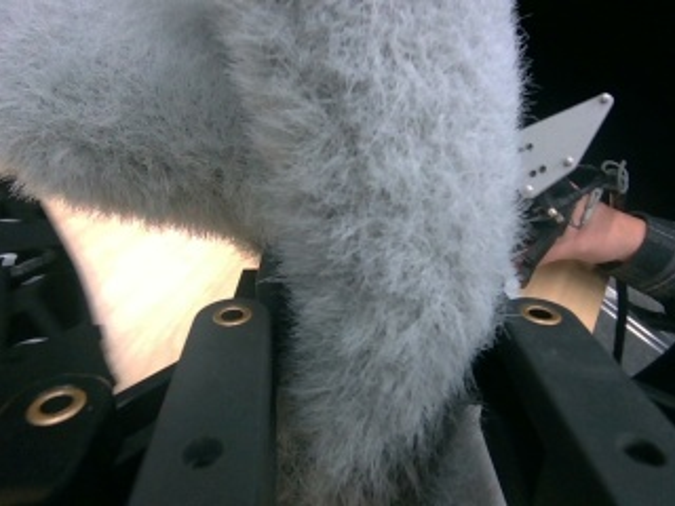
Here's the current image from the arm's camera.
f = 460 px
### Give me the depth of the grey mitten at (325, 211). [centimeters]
7.1

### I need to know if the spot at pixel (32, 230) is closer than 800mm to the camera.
yes

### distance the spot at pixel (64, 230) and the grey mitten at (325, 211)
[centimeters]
33.4

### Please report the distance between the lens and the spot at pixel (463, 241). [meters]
0.070

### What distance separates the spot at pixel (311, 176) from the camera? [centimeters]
7.1

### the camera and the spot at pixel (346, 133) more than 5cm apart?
yes

